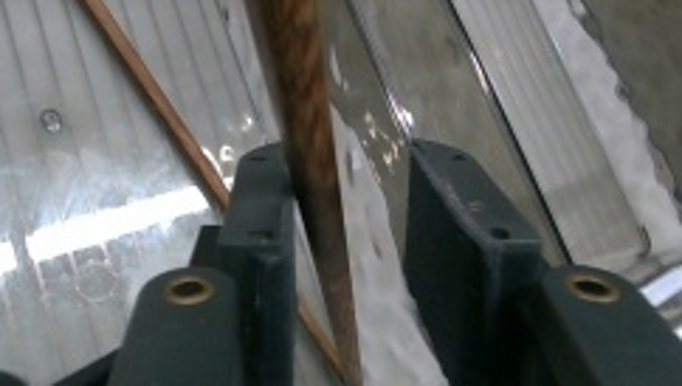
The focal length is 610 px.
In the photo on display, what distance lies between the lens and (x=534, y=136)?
30.7cm

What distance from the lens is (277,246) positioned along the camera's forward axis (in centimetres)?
7.7

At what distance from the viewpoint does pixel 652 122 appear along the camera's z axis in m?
0.305

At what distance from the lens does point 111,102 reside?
0.205 metres

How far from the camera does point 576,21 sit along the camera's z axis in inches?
12.69

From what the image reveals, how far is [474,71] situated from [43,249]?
0.470 feet

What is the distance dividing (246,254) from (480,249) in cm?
2.9

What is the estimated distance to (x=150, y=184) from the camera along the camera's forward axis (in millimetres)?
203

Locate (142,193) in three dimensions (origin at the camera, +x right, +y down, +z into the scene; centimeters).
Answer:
(-6.7, 0.0, 20.1)

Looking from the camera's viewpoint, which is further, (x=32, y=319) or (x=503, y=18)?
(x=503, y=18)

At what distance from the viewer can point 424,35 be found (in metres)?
0.204

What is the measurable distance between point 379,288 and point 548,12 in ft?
0.686

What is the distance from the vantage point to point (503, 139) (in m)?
0.190

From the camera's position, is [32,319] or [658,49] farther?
[658,49]

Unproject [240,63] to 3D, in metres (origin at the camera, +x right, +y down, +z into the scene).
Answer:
(-0.039, -0.050, 0.232)

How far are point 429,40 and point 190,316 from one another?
0.157m

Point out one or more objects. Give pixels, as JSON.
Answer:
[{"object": "dark wooden chopstick", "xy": [291, 35]}]

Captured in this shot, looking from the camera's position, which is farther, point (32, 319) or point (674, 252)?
point (674, 252)
